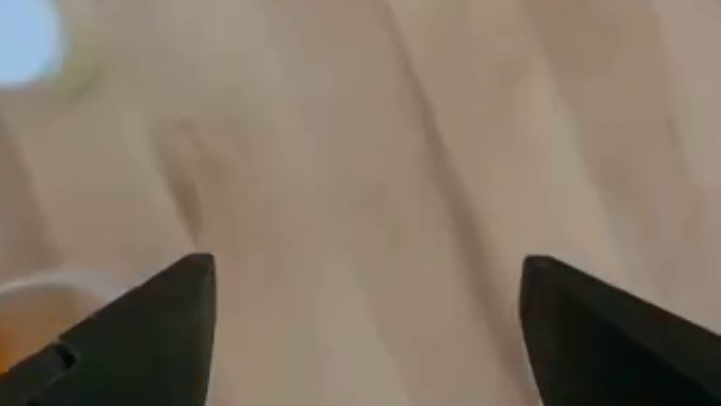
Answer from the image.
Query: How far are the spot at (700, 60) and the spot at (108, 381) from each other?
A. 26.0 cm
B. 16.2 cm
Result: A.
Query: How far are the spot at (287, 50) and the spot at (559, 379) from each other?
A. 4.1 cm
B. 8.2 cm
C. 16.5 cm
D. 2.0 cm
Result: C.
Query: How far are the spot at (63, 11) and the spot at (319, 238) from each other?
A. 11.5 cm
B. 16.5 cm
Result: A.
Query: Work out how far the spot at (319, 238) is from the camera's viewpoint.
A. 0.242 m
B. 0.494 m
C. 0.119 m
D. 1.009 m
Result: A.
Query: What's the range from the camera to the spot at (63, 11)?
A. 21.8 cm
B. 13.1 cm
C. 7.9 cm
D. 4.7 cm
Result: A.
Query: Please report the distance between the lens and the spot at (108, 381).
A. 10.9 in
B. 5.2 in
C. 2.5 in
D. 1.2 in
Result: C.
